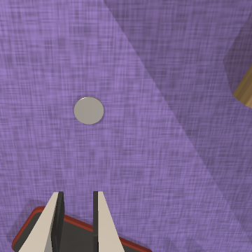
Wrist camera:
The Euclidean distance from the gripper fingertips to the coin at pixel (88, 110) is 10.1 cm.
